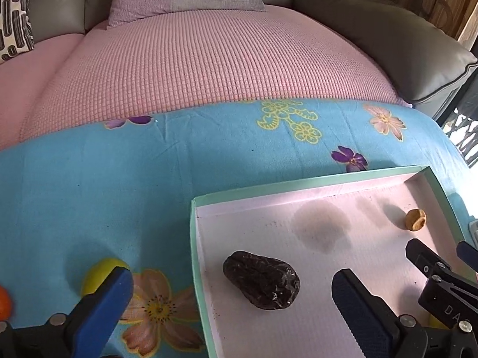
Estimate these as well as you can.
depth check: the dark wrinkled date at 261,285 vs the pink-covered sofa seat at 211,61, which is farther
the pink-covered sofa seat

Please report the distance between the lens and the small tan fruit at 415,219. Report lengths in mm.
199 mm

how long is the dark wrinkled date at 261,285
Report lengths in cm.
5.5 cm

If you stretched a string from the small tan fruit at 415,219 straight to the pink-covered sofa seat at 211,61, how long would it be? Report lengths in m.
0.352 m

